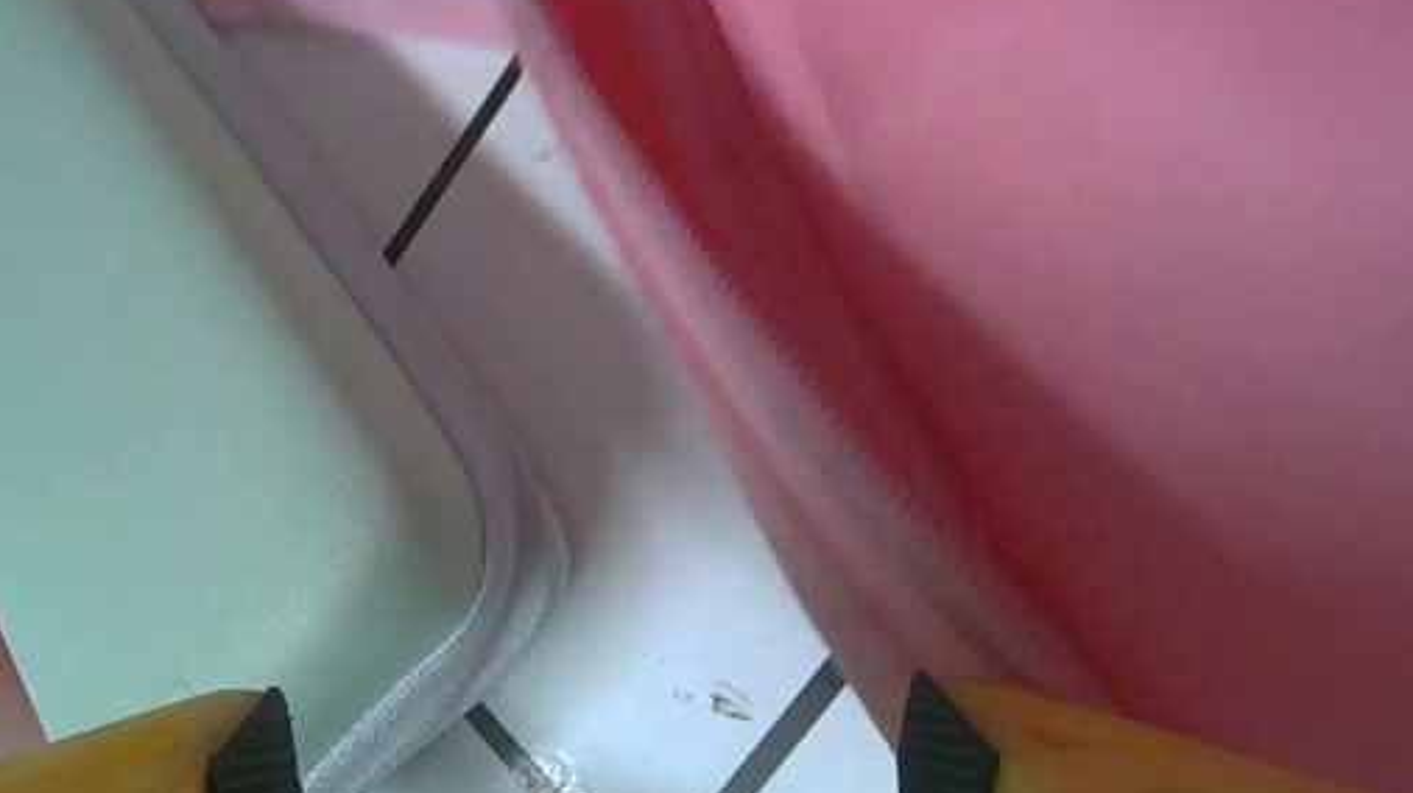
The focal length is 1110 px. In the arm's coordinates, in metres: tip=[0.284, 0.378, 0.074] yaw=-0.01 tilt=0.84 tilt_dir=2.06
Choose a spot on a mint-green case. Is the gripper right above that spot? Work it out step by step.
Mint-green case: pixel (129, 375)
Spot straight below the gripper: (816, 686)
Error right in the image ≈ -0.078 m
Error up in the image ≈ 0.042 m
Image right, in the arm's axes = (cos(yaw), sin(yaw)) = (cos(-0.01), sin(-0.01)) = (1.000, -0.010)
Image up, in the arm's axes = (-sin(yaw), cos(yaw)) = (0.010, 1.000)
Move = error right × image right + error up × image up = -0.078 × (1.000, -0.010) + 0.042 × (0.010, 1.000) = (-0.078, 0.043) m
Goal = tip + move = (0.284, 0.378) + (-0.078, 0.043) = (0.206, 0.421) m
Distance to move = √((-0.078)² + 0.043²) = 0.089 m
Lined up (within 0.02 m)? 0.089 ≥ 0.02, so no
